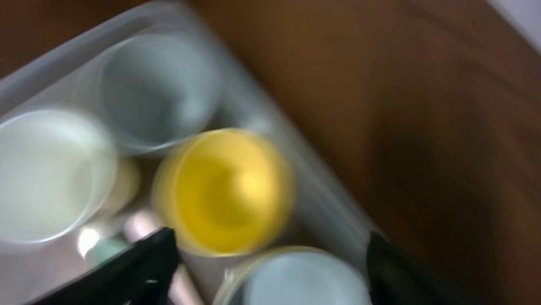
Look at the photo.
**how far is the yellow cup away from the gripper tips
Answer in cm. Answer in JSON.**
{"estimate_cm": 9.2}

